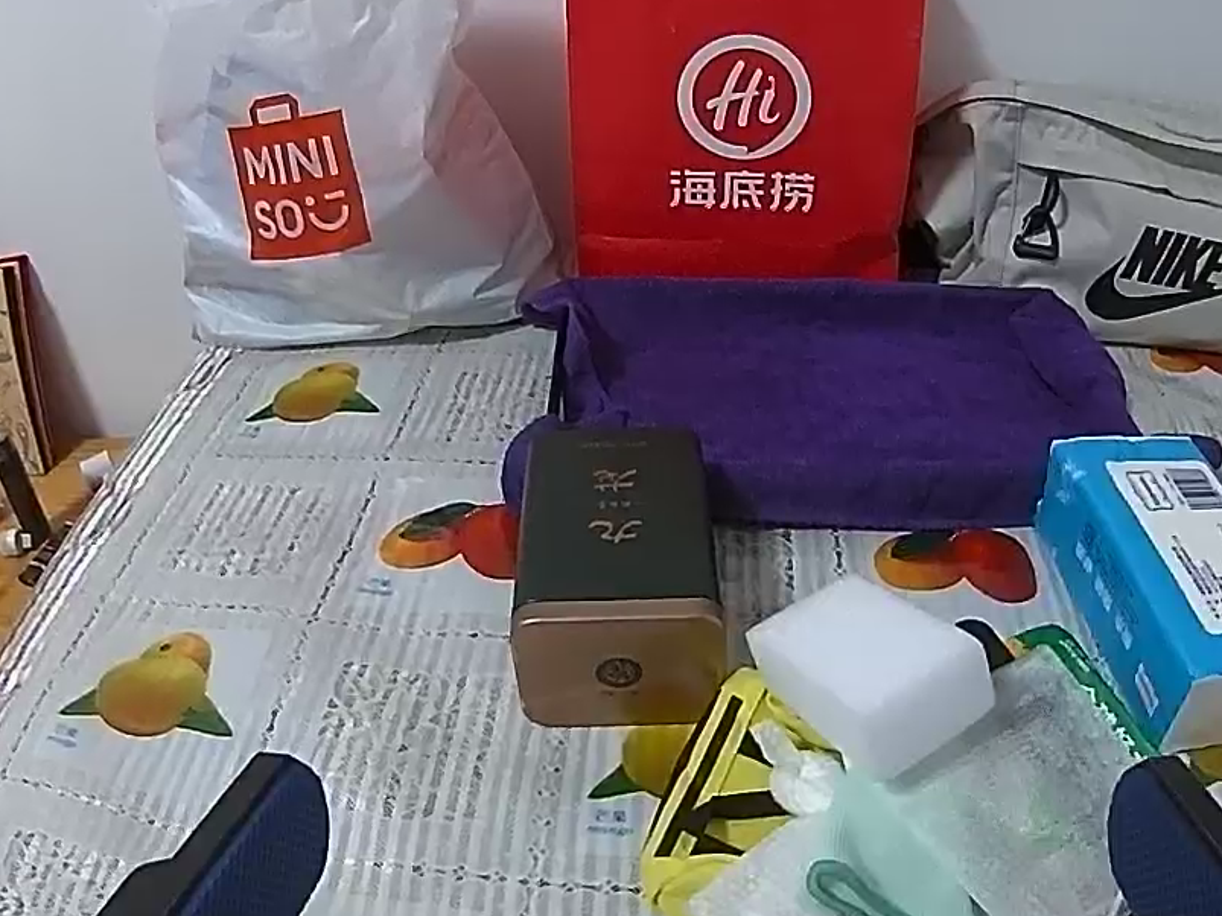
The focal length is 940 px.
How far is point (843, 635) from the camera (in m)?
0.31
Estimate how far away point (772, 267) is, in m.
0.64
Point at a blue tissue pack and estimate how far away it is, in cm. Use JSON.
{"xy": [1206, 636], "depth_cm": 34.6}
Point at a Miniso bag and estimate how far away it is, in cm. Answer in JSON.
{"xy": [352, 190], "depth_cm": 50.4}
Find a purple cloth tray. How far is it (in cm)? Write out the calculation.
Pixel: (833, 403)
Opposite edges: (552, 394), (1130, 414)
Span in the image = sqrt((1130 - 552)**2 + (414 - 394)**2) = 578 px
Actual span ~ 34.2 cm
Distance from the camera = focal length * actual span / span in the image = 940 * 34.2 / 578 = 55.6 cm
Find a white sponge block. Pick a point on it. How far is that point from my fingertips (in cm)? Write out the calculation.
Where the fingertips would meet: pixel (719, 739), depth ~ 13.1 cm
White sponge block: pixel (884, 677), depth ~ 28.9 cm
Ahead = object depth - fingertip depth = 28.9 - 13.1 = 15.8 cm
Right of the fingertips ~ 5.2 cm
Down from the fingertips ~ 2.3 cm
Straight-line distance = sqrt(ahead**2 + right**2 + down**2) = sqrt(15.8**2 + 5.2**2 + 2.3**2) = 16.8 cm
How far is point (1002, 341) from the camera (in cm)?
61.9
